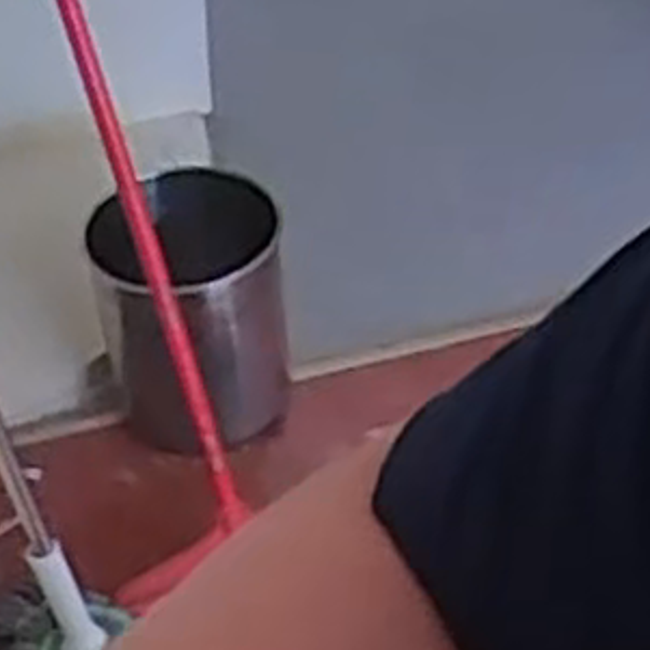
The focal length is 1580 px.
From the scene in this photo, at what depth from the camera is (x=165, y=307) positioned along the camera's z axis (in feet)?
5.401

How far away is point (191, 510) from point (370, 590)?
1476mm

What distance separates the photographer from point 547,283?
2.496 metres

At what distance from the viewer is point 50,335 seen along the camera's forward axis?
72.72 inches

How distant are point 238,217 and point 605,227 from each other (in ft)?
2.969

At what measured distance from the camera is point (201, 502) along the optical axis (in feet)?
6.097

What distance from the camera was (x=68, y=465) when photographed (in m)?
1.809

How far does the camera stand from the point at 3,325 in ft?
5.943

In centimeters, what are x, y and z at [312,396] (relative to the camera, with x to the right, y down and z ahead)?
(-1.6, 8.6, 190.3)

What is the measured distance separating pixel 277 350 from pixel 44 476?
1.001 feet

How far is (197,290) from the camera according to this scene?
167.8 centimetres

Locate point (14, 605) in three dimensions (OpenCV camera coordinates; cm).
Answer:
(-31.9, 28.8, 159.7)

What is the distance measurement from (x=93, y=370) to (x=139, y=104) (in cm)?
38.8

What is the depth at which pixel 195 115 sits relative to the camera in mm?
2132

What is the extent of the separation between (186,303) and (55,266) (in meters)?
0.207

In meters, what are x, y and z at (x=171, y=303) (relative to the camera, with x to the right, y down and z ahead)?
(-0.160, -0.022, 1.647)

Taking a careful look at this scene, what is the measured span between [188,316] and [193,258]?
6.5 centimetres

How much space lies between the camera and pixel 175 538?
1812 millimetres
